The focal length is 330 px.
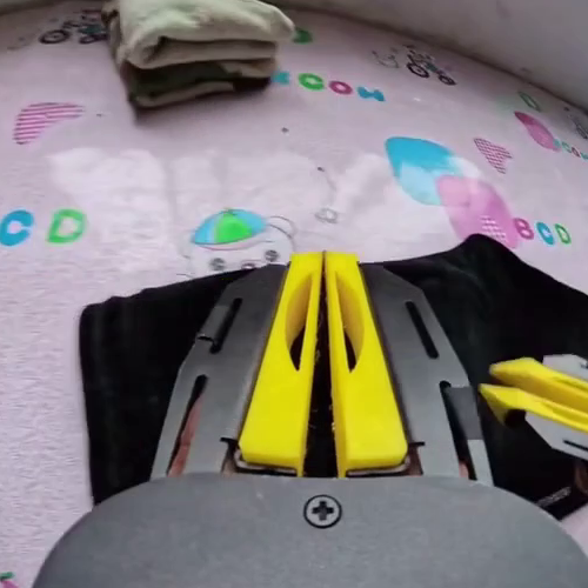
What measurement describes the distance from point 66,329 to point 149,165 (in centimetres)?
19.0

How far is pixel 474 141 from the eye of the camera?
1.607 ft

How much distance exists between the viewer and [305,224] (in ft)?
1.097

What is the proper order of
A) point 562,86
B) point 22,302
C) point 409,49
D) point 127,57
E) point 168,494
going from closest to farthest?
point 168,494 < point 22,302 < point 127,57 < point 409,49 < point 562,86

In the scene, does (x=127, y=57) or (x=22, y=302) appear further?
(x=127, y=57)

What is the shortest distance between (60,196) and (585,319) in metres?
0.666

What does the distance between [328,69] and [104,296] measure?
488 millimetres

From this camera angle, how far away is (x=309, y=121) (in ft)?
1.328

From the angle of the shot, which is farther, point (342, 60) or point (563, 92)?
point (563, 92)

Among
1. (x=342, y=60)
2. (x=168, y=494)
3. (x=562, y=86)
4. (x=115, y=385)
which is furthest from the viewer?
(x=562, y=86)

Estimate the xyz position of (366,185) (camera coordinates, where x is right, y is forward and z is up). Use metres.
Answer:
(0.087, 0.378, 0.130)

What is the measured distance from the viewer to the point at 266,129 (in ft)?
1.248

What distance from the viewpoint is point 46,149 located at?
0.300 m

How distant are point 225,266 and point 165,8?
301 millimetres

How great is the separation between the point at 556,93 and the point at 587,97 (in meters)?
0.184

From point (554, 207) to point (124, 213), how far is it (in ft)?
2.227

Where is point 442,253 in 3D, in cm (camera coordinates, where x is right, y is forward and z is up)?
(16.7, 34.6, 4.3)

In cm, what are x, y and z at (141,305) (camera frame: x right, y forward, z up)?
(-10.5, 21.6, -0.9)

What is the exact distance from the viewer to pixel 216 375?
80 millimetres

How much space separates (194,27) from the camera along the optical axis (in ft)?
0.941

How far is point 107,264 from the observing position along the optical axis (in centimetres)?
27.2

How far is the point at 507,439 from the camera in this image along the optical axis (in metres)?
0.265

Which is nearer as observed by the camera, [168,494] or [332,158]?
[168,494]
